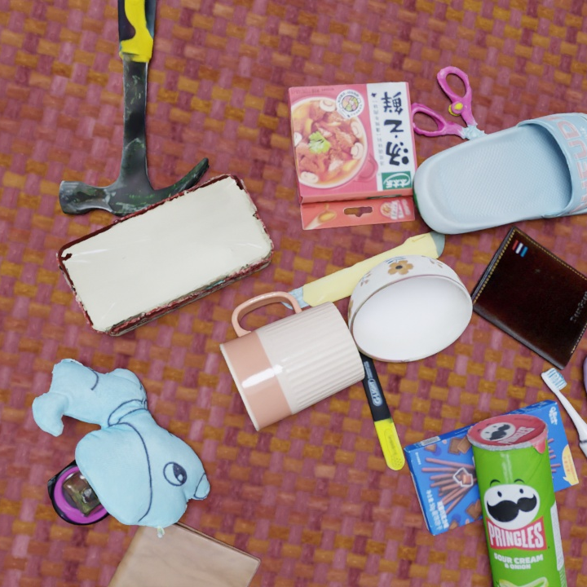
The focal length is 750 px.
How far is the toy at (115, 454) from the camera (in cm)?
63.3
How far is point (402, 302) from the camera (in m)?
0.659
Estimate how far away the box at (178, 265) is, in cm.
65.3
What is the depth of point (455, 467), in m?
0.714
